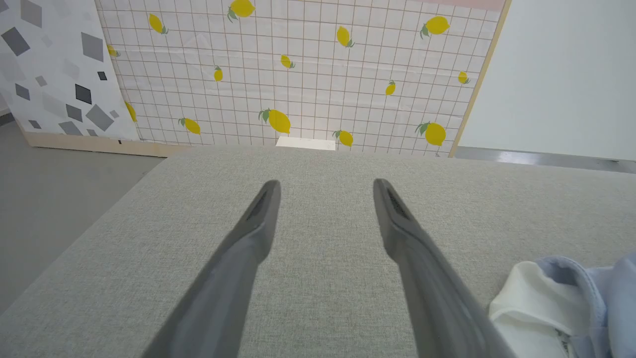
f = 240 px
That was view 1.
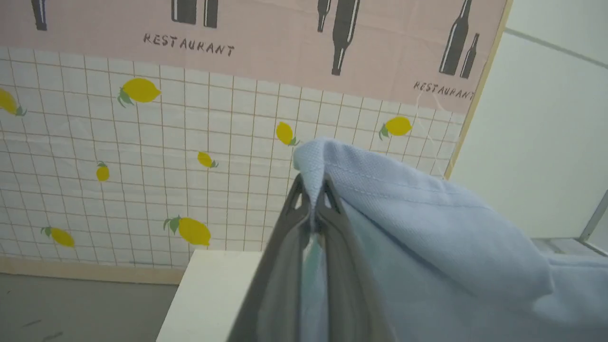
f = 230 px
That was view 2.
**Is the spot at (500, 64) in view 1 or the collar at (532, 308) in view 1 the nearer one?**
collar at (532, 308) in view 1

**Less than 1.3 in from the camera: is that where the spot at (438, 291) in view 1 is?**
Nope.

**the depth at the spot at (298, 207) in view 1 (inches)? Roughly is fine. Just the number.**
11

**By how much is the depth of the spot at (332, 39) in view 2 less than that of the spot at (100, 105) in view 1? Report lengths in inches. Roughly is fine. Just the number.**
17

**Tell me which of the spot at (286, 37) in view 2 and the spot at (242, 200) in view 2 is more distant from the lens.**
spot at (242, 200) in view 2

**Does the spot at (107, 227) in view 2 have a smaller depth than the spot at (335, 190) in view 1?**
Nope.

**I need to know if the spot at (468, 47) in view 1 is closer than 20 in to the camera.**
Nope.

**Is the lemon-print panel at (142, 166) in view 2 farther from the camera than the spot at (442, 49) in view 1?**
Nope.

